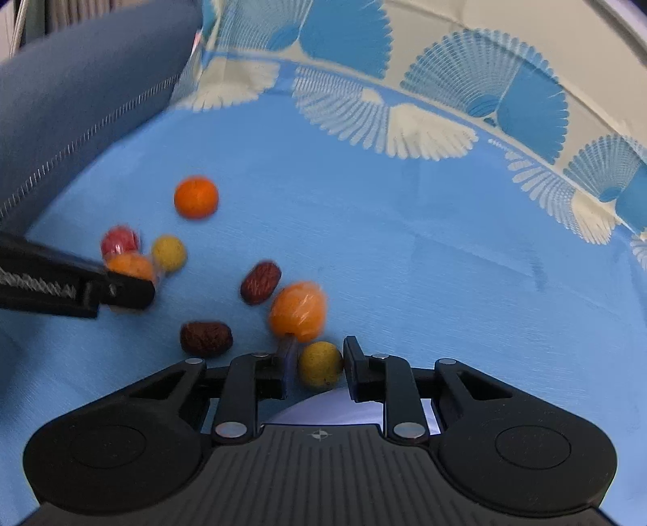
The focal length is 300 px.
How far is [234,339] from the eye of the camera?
0.596 ft

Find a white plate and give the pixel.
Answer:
[323,410]

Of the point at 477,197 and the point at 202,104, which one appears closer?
the point at 477,197

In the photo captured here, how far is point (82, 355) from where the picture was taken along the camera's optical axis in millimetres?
152

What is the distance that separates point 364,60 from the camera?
13.75 inches

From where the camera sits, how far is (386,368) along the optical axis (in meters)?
0.090

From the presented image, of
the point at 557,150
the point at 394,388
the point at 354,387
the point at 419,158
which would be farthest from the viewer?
the point at 557,150

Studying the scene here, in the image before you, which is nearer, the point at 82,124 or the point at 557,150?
the point at 82,124

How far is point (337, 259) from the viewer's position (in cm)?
22.7

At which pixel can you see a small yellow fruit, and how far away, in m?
[320, 364], 0.132 m

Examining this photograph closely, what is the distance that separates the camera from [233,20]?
0.318m

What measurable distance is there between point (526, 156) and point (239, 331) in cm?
45.5

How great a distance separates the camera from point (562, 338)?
206mm

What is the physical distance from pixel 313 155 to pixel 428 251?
154 millimetres

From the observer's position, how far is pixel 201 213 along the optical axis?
0.729 feet

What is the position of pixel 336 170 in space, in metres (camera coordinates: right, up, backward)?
(0.015, 0.100, -0.287)

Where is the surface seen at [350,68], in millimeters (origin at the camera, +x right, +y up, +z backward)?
(41, 291, -362)

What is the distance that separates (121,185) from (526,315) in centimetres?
39.4

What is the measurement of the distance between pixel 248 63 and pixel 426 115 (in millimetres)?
274
